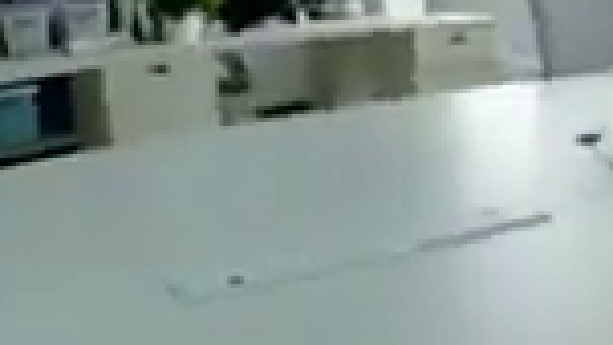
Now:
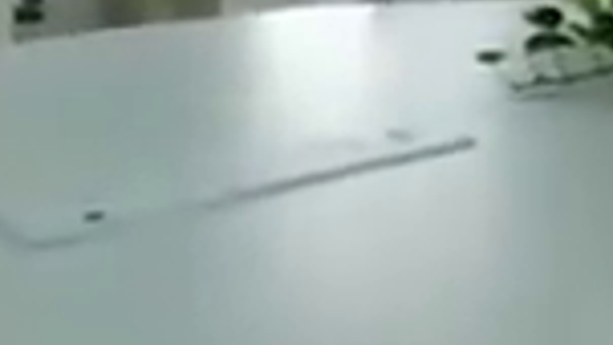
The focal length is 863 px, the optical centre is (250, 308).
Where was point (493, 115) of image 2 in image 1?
[588, 191]
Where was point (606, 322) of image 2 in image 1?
out of view
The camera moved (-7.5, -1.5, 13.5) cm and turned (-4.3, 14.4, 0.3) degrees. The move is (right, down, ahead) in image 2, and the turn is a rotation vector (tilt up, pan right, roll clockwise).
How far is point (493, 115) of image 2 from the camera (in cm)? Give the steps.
In image 1: (588, 191)
Lens distortion: too large to triangulate
Estimated depth ~ 59.2 cm
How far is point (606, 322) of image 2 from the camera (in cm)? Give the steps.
In image 1: out of view, so can't triangulate
Estimated depth ~ 30.0 cm
